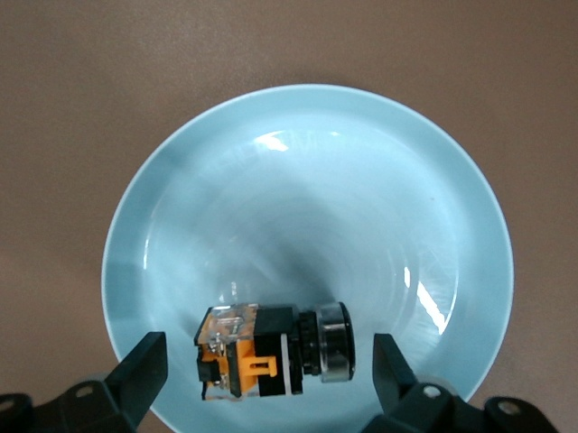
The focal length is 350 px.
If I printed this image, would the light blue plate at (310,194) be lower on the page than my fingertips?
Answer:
no
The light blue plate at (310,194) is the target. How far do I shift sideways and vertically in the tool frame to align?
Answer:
right by 0.7 in, up by 2.9 in
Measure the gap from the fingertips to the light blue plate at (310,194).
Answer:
3.0 in
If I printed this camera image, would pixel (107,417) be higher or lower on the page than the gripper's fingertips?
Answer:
lower
